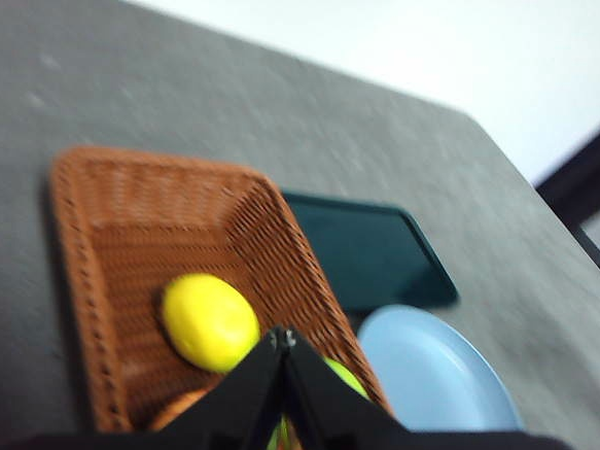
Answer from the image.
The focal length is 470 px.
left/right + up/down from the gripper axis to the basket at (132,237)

Left 124 mm, then down 55 mm

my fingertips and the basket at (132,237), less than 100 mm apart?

Nope

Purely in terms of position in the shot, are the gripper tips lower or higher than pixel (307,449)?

Higher

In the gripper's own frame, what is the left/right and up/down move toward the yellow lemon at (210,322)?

Left 48 mm, then down 82 mm

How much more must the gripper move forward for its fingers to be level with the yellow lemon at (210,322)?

Approximately 165 mm

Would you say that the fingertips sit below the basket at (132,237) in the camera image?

Yep

